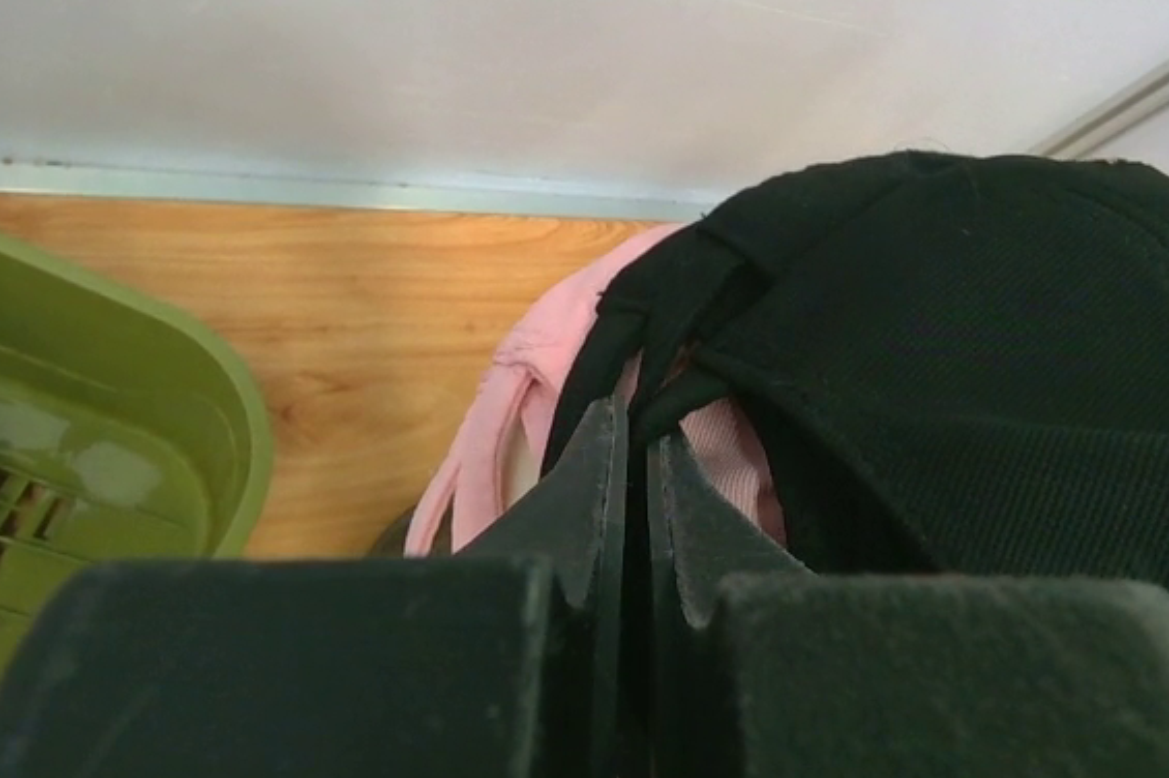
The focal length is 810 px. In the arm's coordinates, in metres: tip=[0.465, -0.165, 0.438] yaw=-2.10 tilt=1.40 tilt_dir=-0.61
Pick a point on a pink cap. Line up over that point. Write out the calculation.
Pink cap: pixel (495, 425)
Going straight down, the gripper lands at: (637, 428)
Gap right in the picture ≈ -0.018 m
Gap up in the picture ≈ 0.008 m
Picture right, in the arm's axes = (cos(yaw), sin(yaw)) = (cos(-2.10), sin(-2.10)) = (-0.505, -0.863)
Picture up, in the arm's axes = (-sin(yaw), cos(yaw)) = (0.863, -0.505)
Move = gap right × picture right + gap up × picture up = -0.018 × (-0.505, -0.863) + 0.008 × (0.863, -0.505) = (0.016, 0.011) m
New position = tip + move = (0.465, -0.165) + (0.016, 0.011) = (0.481, -0.154) m
Length of the move = √(0.016² + 0.011²) = 0.019 m
Lined up already (within 0.02 m)? 0.019 < 0.02, so yes
